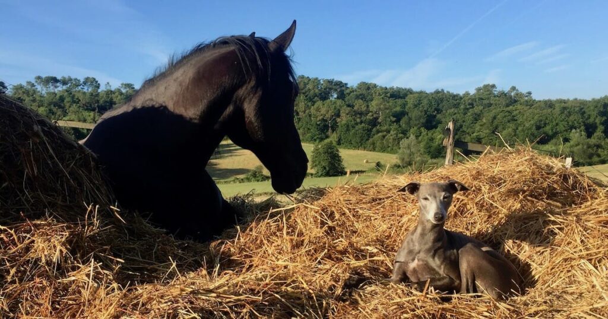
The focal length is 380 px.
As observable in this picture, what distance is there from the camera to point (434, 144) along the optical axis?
1700cm

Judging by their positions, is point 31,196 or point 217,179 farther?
point 217,179

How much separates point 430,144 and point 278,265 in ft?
52.3

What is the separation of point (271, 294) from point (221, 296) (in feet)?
0.89

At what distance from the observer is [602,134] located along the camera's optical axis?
17797 mm

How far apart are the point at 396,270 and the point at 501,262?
695mm

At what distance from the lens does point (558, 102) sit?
30.1m

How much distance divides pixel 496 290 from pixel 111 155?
264 centimetres

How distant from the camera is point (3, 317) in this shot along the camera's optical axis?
1461mm

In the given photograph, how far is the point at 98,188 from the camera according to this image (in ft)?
7.59

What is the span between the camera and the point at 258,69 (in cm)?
248

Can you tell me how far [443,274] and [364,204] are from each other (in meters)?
1.11

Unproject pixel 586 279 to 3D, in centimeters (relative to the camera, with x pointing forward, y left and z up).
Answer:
(232, -174, -74)

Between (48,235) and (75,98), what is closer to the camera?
(48,235)

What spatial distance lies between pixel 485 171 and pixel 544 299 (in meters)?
1.76

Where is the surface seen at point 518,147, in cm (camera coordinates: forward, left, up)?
(412, -235, 13)

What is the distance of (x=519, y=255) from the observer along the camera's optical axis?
2.83m

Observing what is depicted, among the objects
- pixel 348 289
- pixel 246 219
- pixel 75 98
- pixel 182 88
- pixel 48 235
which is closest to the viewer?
pixel 48 235

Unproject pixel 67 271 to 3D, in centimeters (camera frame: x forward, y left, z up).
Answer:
(171, 107, -51)

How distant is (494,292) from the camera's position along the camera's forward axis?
2307mm

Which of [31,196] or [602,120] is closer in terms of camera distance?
[31,196]

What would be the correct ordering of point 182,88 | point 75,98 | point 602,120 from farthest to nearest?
point 602,120
point 75,98
point 182,88

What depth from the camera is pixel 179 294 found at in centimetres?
156
